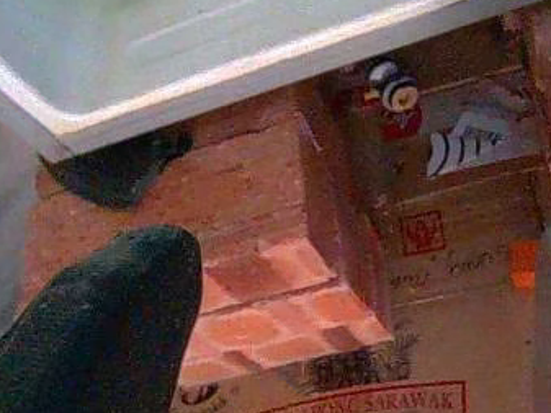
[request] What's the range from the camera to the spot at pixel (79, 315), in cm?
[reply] 7.3
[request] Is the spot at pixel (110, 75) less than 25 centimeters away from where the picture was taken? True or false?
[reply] False
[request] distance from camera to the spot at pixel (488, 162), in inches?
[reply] 21.6
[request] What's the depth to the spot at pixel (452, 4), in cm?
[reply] 35.4
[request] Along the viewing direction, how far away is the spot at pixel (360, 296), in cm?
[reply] 44.2
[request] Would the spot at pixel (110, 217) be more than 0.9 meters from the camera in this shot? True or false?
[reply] False
